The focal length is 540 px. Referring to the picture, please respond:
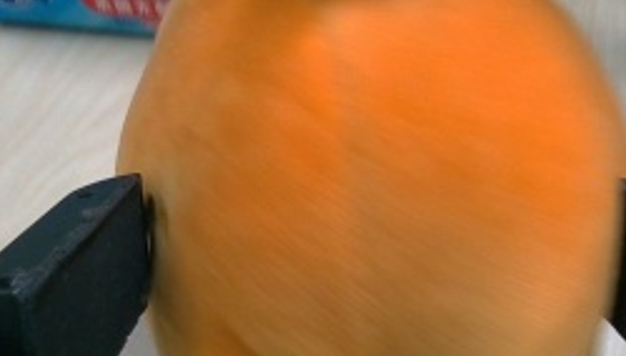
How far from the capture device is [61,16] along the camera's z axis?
25.9 centimetres

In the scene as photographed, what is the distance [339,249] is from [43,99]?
220mm

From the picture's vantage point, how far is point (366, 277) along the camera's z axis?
0.068m

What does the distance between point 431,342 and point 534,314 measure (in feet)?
0.047

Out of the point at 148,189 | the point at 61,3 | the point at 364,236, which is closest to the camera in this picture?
the point at 364,236

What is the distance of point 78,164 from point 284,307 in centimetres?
17.6

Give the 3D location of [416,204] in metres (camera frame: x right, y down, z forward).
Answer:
(0.013, 0.003, 0.068)

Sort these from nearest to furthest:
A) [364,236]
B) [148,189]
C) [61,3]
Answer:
1. [364,236]
2. [148,189]
3. [61,3]

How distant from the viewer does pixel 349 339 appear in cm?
6.9

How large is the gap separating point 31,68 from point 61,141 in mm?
56

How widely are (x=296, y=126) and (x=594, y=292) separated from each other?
0.049 meters

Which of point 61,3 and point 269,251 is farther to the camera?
point 61,3

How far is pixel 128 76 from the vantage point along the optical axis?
25.2 cm

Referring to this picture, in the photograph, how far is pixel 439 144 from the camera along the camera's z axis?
68mm

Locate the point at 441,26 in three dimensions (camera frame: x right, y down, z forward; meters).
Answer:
(0.018, -0.021, 0.073)

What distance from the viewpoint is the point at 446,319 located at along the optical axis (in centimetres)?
6.8

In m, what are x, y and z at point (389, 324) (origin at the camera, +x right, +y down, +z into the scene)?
(0.010, 0.018, 0.069)

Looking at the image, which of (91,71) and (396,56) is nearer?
(396,56)

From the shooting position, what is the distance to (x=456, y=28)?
0.074m

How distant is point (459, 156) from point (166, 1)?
20.5 cm

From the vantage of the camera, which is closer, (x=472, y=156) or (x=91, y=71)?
(x=472, y=156)

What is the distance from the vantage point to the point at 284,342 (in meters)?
0.071

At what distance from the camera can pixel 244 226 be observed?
72mm
